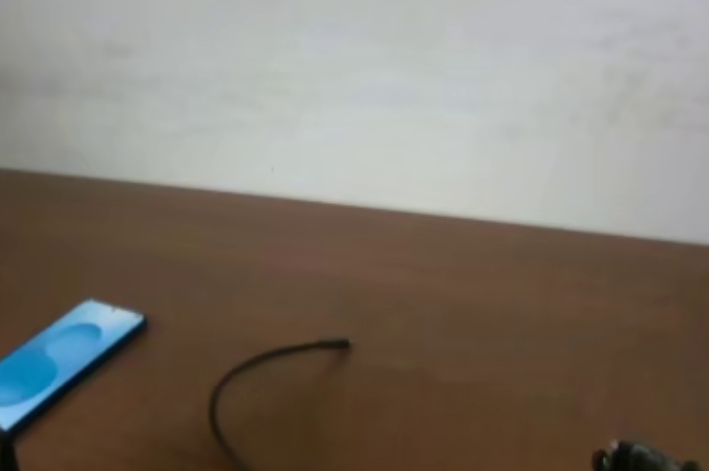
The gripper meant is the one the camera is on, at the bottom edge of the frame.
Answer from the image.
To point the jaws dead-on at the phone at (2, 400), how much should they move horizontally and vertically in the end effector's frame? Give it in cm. Left 22.8 cm / down 21.5 cm
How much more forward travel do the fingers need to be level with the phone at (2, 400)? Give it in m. 0.277 m
